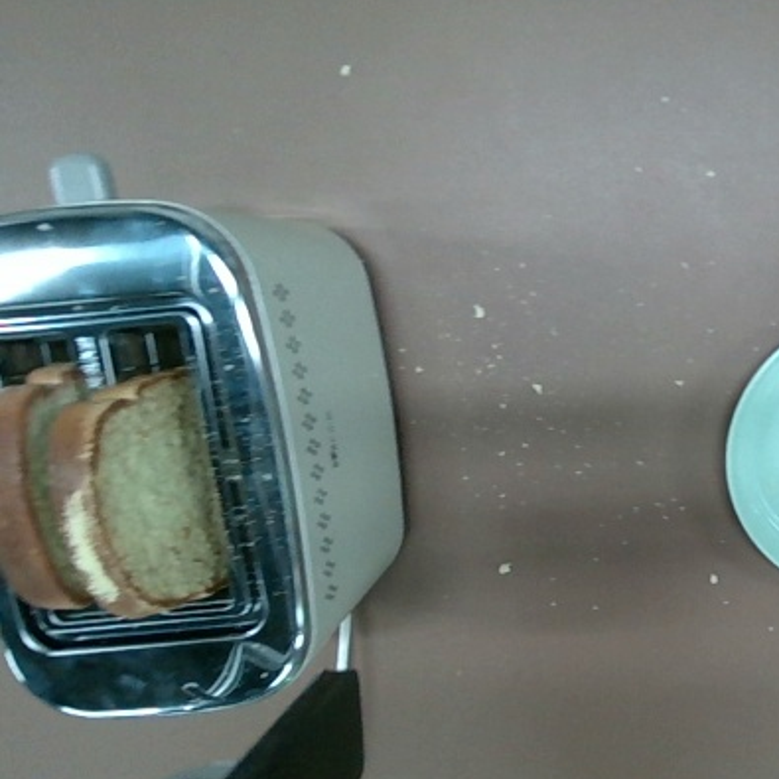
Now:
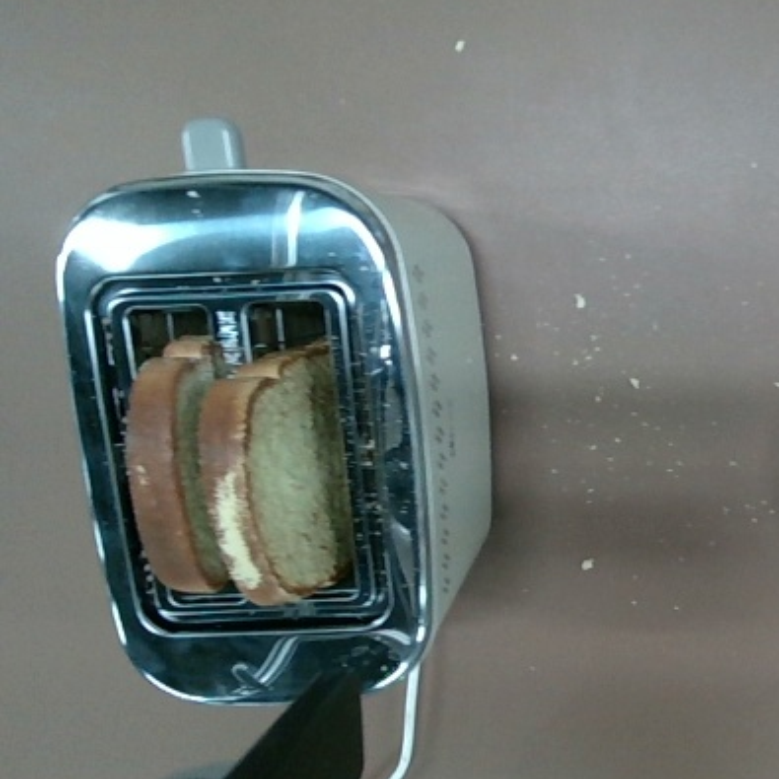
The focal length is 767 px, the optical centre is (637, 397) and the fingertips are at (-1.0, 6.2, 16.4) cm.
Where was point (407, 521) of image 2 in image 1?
[275, 531]
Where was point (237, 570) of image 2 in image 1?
[94, 585]
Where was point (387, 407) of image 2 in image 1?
[247, 422]
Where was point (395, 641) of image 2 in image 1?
[272, 649]
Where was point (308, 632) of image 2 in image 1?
[187, 643]
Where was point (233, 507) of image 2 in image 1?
[82, 524]
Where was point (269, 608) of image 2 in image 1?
[146, 621]
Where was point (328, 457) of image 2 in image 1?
[202, 472]
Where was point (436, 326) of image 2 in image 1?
[308, 342]
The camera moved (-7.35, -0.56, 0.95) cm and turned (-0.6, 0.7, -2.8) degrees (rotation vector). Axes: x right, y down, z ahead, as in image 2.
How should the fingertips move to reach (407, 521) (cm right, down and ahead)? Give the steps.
Same point in image 1: (275, 531)
Lens distortion: small
Without the rotation = (275, 531) rotated by (0.6, -0.7, 2.8) degrees = (258, 505)
Parallax in x = 258 - 407 = -149 px
Pixels from centre = 258 - 637 = -379 px
Depth = (focal length × move right - pixels from centre × move ahead) / parallax = (767 × (-7.35) - (-379) × 0.95) / (-149) = (-5637.45 - (-360.05)) / (-149) = -5277.4 / (-149) = 35.4 cm
Right of the camera = (x - centre x) × depth / focal length = (407 - 637) × 35.4 / 767 = -10.6 cm
Down from the camera = (y - centre y) × depth / focal length = (521 - 397) × 35.4 / 767 = 5.7 cm
Offset = (right, down, depth) - fingertips = (-10.6, 5.7, 35.4) - (-1.0, 6.2, 16.4) = (-9.6, -0.5, 19.0) cm
If I closed now, would that point be between the fingertips? no
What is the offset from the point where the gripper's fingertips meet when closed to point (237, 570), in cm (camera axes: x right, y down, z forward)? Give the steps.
Same point in image 1: (94, 585)
Lens distortion: small
Without the rotation = (94, 585) rotated by (0.6, -0.7, 2.8) degrees = (73, 551)
Parallax in x = 73 - 237 = -164 px
Pixels from centre = 73 - 637 = -564 px
Depth = (focal length × move right - pixels from centre × move ahead) / parallax = (767 × (-7.35) - (-564) × 0.95) / (-164) = (-5637.45 - (-535.8)) / (-164) = -5101.65 / (-164) = 31.1 cm
Right of the camera ≈ -16.4 cm
Down from the camera ≈ 7.1 cm
Offset = (right, down, depth) - fingertips = (-16.4, 7.1, 31.1) - (-1.0, 6.2, 16.4) = (-15.4, 0.9, 14.7) cm
If I closed now, would that point be between the fingertips? no
